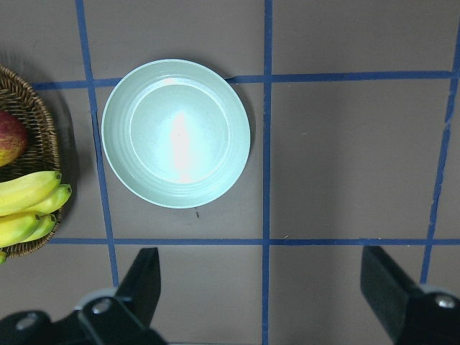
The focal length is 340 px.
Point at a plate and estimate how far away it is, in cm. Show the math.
Position in the image: (176, 136)
Opposite edges: (101, 134), (249, 134)
Size in the image = 249 - 101 = 148 px
True size ≈ 19.5 cm
Distance from the camera = focal length * true size / size in the image = 340 * 19.5 / 148 = 44.8 cm
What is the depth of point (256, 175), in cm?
47.6
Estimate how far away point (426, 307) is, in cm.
9.7
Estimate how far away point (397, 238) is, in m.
0.49
